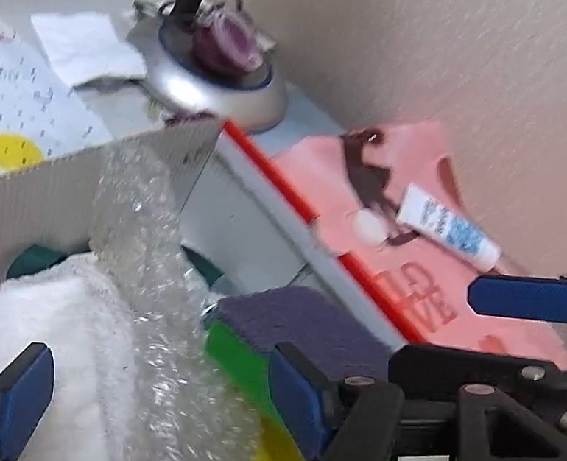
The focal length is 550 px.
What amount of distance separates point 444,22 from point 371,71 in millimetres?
107

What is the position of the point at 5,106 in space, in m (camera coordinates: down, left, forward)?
(-0.099, 0.216, 0.386)

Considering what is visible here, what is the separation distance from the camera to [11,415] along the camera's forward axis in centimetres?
9.5

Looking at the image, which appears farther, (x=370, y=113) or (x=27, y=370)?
(x=370, y=113)

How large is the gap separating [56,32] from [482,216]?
49.3 cm

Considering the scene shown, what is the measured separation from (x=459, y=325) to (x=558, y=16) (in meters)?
0.31

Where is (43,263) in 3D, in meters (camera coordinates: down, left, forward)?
(0.019, 0.131, 0.283)

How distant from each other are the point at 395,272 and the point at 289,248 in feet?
0.54

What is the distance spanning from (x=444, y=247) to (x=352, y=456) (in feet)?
1.60

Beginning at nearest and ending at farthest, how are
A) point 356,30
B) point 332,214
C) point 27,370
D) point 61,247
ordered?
point 27,370 → point 61,247 → point 332,214 → point 356,30

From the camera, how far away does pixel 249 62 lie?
47.6 centimetres

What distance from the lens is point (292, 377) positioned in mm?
124

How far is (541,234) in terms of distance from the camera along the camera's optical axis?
0.57 meters

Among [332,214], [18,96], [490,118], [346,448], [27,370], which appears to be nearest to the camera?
[346,448]

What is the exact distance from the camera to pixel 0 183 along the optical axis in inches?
8.88

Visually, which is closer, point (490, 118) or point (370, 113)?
point (490, 118)

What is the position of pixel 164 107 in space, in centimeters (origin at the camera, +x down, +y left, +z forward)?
(-11.0, 10.4, 47.3)

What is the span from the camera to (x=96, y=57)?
0.46 metres

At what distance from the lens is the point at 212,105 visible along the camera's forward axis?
477 millimetres

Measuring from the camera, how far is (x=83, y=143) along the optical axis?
1.314 ft

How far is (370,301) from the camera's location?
0.989ft

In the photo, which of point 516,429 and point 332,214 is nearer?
point 516,429

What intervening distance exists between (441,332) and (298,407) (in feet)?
1.15
